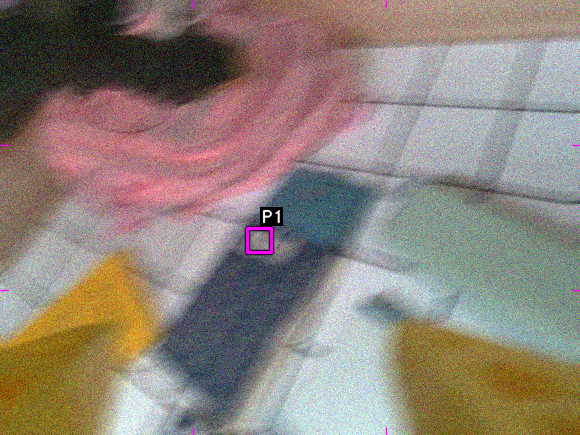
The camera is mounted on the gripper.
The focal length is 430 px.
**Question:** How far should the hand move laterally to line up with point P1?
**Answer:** right 13 mm

